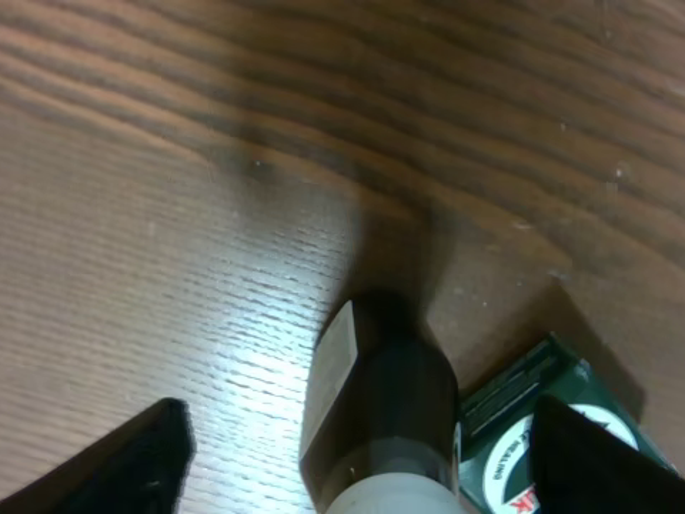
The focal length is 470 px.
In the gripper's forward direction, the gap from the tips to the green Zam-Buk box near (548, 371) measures 2.2 in.
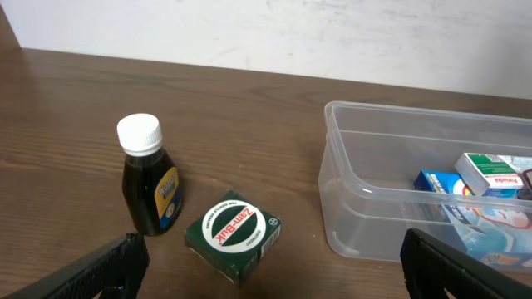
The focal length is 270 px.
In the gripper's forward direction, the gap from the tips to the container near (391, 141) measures 8.3 in.
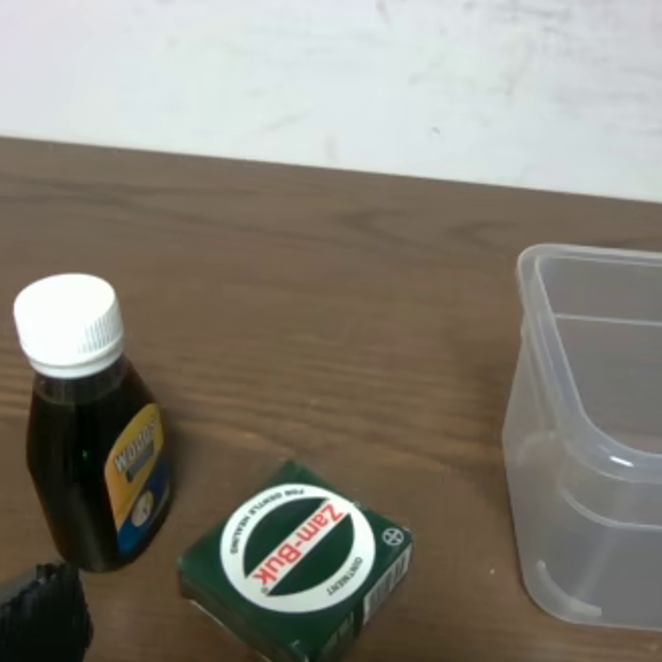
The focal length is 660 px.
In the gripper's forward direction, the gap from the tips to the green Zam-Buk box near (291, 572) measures 4.1 in.
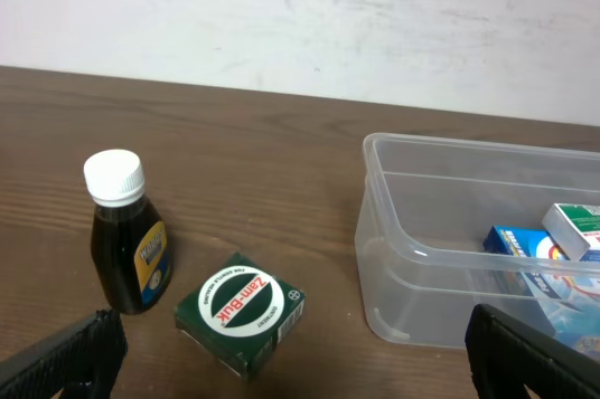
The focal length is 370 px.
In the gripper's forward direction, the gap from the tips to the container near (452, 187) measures 8.4 in.
